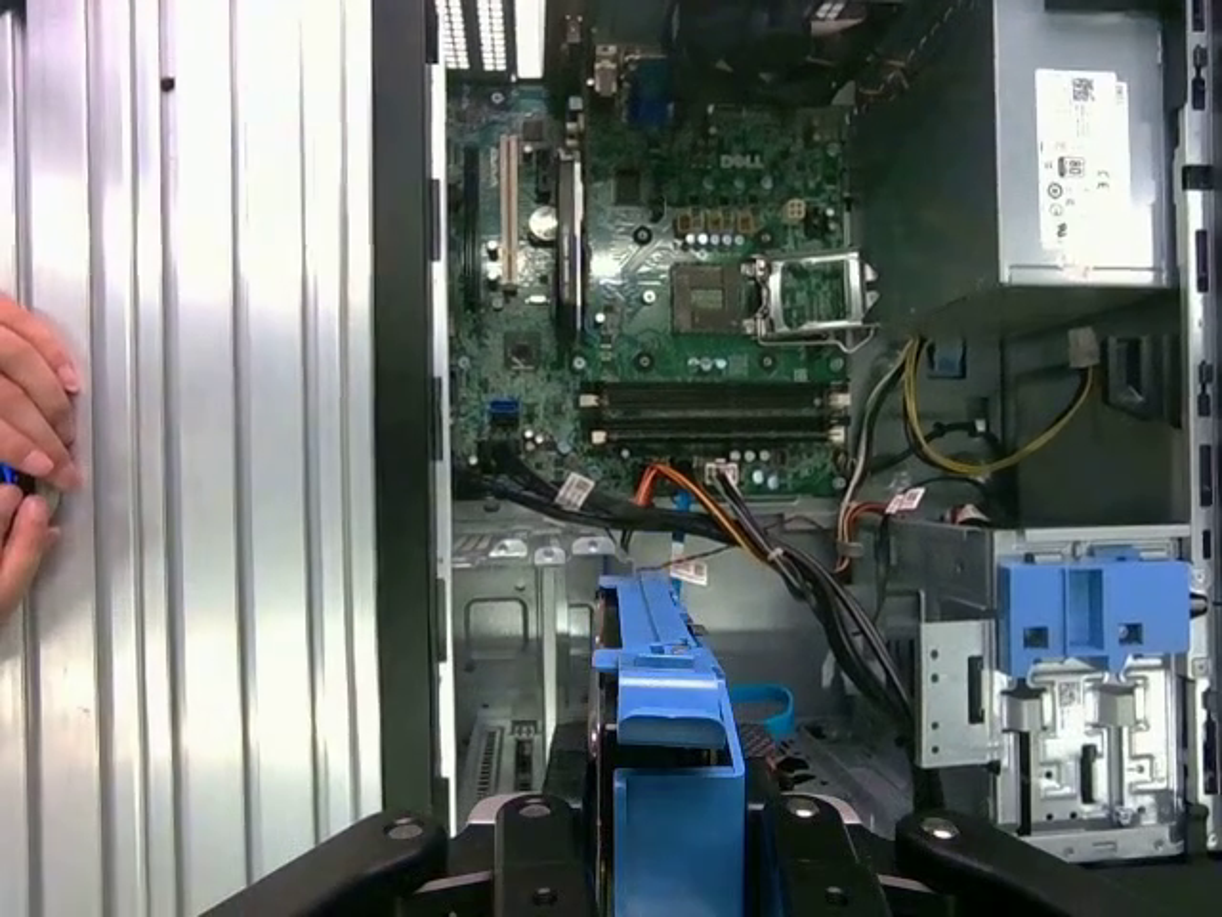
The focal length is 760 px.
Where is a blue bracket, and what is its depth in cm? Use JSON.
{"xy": [680, 816], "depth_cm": 11.9}
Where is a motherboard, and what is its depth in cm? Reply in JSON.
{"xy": [652, 268], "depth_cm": 45.3}
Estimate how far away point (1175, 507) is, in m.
0.333
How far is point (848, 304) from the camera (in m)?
0.446
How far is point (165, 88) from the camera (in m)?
0.446
